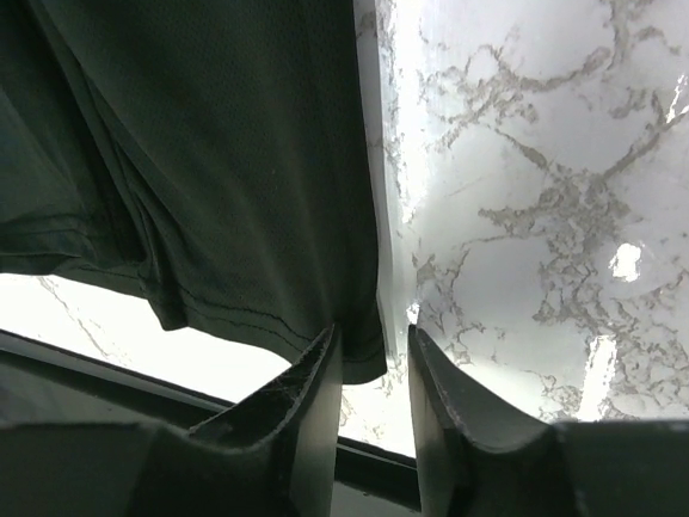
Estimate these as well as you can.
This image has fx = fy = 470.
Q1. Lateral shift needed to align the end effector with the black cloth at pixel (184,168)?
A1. About 5.9 cm left, I think.

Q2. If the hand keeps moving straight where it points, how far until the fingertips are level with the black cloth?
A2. Approximately 3.8 cm.

